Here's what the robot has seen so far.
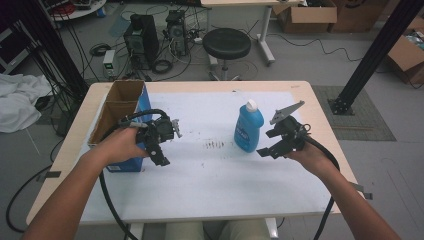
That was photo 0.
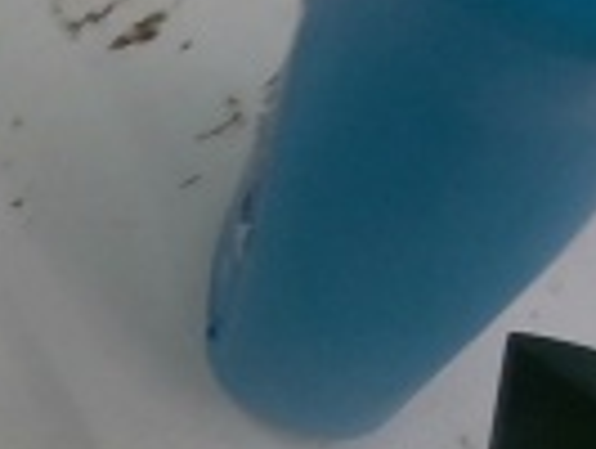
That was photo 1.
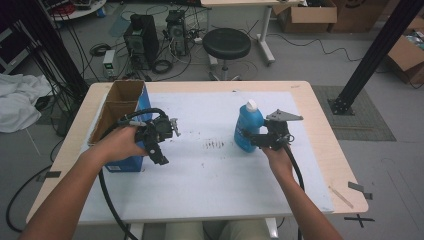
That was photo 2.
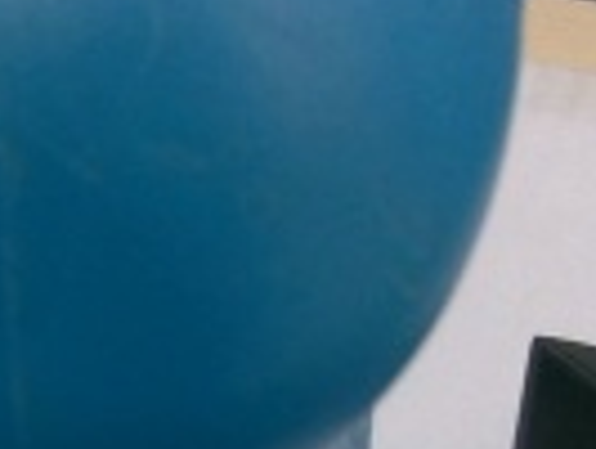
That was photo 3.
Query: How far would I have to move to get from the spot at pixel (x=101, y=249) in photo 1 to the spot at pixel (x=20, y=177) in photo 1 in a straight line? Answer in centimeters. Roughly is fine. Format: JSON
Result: {"result_cm": 3}
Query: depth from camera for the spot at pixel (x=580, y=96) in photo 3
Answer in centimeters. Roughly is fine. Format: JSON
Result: {"result_cm": 34}
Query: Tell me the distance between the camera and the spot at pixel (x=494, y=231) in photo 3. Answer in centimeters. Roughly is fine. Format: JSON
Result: {"result_cm": 28}
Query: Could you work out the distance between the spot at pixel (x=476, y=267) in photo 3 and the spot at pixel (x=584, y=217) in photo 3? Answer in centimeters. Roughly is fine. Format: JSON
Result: {"result_cm": 4}
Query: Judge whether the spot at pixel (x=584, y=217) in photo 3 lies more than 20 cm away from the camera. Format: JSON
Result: {"result": true}
